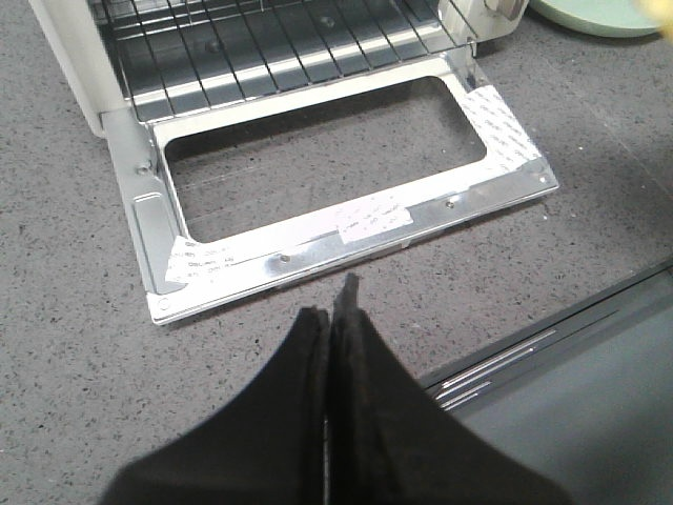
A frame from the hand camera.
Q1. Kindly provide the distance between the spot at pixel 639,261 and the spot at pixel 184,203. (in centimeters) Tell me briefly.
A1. They're about 33.4 centimetres apart.

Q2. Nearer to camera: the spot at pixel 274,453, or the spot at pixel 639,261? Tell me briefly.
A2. The nearer one is the spot at pixel 274,453.

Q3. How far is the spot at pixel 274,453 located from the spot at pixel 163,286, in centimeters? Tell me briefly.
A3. I'd say 26.1 centimetres.

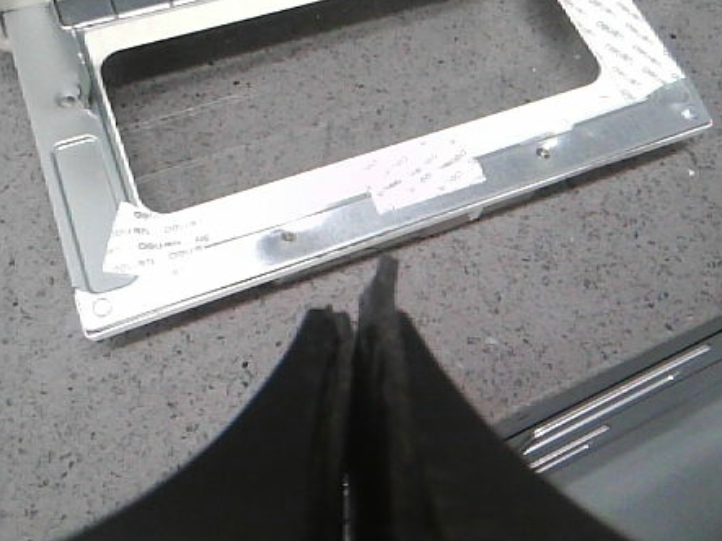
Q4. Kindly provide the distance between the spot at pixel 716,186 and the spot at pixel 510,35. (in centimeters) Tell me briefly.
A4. They're about 13.0 centimetres apart.

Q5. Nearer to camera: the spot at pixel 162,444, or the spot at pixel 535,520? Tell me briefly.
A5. The nearer one is the spot at pixel 535,520.

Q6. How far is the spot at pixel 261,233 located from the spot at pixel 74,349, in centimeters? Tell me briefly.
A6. I'd say 9.0 centimetres.

